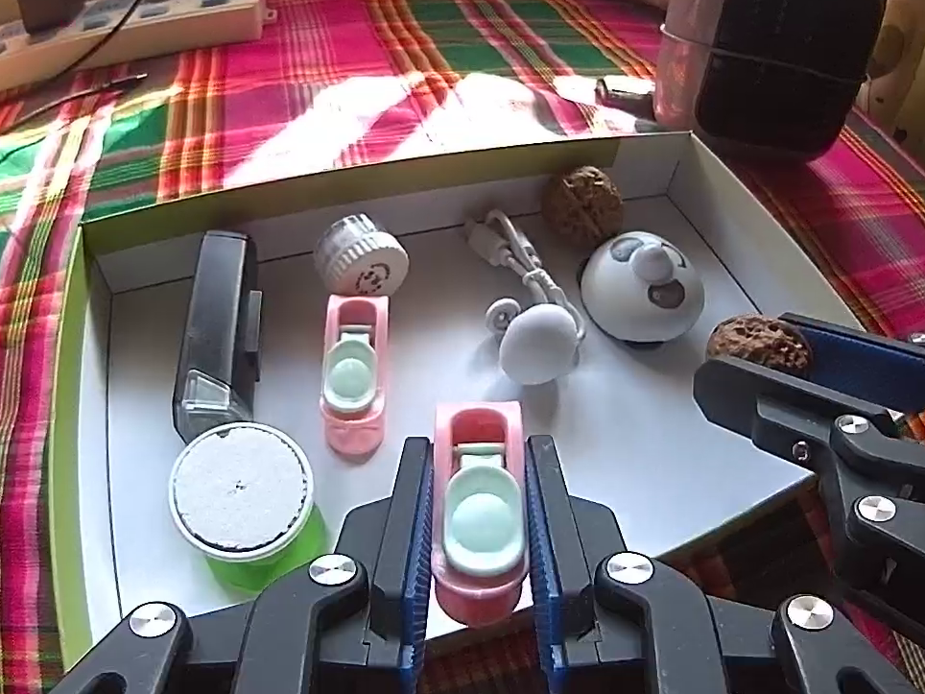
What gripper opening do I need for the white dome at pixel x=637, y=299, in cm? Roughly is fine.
4 cm, roughly.
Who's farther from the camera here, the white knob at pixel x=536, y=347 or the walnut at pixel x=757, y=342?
The white knob is further away.
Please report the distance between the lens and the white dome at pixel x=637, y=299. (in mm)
About 191 mm.
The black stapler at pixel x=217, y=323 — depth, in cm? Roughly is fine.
I'd estimate 15 cm.
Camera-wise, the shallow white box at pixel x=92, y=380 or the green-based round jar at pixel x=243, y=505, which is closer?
The green-based round jar is closest.
